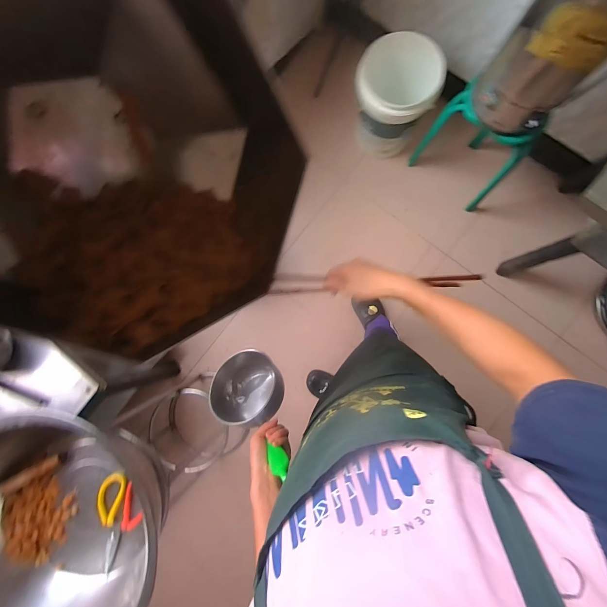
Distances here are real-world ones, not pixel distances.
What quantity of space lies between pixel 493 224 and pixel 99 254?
1.44 metres

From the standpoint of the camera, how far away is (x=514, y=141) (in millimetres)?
926

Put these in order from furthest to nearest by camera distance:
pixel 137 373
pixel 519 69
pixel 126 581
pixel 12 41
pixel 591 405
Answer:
pixel 137 373 > pixel 519 69 > pixel 126 581 > pixel 12 41 > pixel 591 405

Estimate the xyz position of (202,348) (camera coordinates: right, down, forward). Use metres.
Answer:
(-0.454, 0.202, 1.327)

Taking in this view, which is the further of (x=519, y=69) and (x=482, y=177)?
(x=482, y=177)

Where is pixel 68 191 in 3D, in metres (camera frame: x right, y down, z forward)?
(-0.448, -0.213, 0.560)

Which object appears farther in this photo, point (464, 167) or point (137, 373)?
point (464, 167)

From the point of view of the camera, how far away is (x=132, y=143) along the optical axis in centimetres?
58.7

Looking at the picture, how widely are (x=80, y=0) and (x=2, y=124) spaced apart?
0.747ft

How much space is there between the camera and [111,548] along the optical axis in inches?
25.06

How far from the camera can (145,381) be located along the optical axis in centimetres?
110.6

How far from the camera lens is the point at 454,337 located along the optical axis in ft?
1.25

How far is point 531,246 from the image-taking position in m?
1.25

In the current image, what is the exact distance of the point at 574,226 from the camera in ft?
3.82

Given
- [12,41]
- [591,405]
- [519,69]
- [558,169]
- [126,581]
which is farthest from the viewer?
[558,169]

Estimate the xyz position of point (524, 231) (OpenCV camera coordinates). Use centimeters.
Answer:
(93.7, -30.5, 124.8)

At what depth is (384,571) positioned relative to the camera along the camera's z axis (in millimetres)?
182

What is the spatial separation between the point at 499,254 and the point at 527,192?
0.26m

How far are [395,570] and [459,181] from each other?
1446mm

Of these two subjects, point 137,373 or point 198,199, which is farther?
point 137,373

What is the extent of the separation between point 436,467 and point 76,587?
0.81 m

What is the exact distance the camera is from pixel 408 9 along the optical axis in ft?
3.85

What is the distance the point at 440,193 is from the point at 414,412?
49.73 inches
